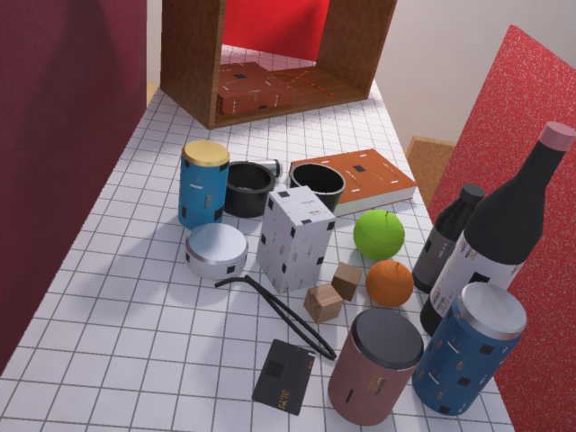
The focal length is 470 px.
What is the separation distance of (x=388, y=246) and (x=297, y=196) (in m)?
0.167

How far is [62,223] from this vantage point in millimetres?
909

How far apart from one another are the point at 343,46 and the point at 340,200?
2.028 ft

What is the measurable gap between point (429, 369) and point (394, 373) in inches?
3.60

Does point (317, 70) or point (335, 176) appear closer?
point (335, 176)

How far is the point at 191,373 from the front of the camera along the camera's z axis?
1.691ft

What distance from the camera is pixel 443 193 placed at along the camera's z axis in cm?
163.0

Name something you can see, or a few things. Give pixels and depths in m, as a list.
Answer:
- can [374, 365]: 0.442 m
- book [365, 180]: 0.848 m
- block [346, 280]: 0.627 m

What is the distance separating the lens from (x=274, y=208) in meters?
0.599

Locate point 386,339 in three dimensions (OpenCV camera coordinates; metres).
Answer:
(0.096, 0.120, 0.459)

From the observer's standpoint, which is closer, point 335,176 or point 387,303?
point 387,303

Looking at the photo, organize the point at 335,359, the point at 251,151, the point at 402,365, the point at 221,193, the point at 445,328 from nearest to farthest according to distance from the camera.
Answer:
1. the point at 402,365
2. the point at 445,328
3. the point at 335,359
4. the point at 221,193
5. the point at 251,151

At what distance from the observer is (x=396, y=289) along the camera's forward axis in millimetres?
611

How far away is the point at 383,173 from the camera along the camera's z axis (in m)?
0.881

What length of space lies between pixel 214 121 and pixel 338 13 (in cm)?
50.3

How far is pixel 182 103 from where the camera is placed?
3.276 ft

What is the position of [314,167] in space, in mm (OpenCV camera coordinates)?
(40, -73, 713)

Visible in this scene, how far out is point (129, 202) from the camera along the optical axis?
72.5cm
